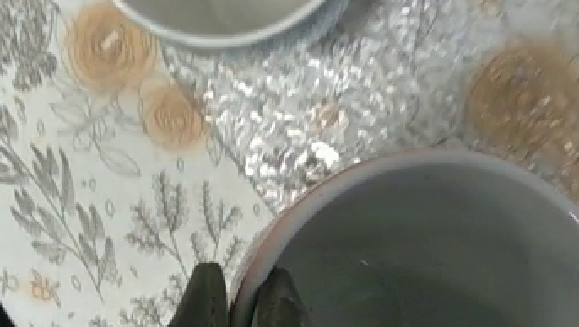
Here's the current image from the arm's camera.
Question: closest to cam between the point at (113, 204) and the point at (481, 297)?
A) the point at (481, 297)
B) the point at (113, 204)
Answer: A)

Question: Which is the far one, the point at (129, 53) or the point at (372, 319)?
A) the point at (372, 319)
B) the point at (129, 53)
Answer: B)

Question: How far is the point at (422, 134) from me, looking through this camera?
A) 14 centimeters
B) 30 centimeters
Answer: B)

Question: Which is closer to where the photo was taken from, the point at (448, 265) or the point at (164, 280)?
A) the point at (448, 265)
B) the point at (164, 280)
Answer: A)

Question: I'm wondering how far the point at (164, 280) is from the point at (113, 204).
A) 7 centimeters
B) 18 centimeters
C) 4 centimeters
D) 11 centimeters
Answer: C)

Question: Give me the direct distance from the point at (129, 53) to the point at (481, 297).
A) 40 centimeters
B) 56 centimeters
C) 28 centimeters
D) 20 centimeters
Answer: D)

